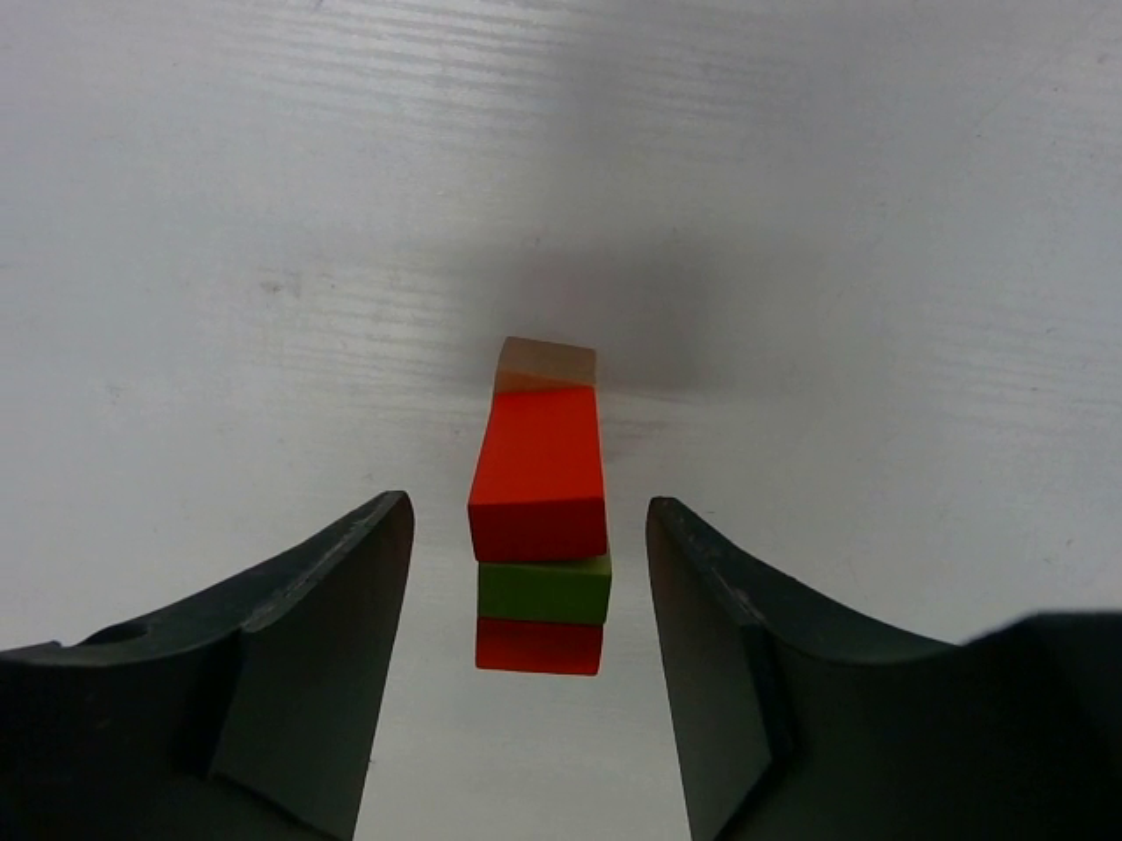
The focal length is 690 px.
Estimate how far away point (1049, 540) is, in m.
0.205
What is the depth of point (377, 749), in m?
0.260
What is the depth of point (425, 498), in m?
0.207
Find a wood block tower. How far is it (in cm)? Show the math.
Position in the image: (535, 503)
Opposite edges: (468, 510), (604, 502)
Size in the image = √((604 − 468)² + (510 − 502)²) = 136 px
True size ≈ 2.4 cm
Distance = focal length × true size / size in the image = 690 × 2.4 / 136 = 12.2 cm
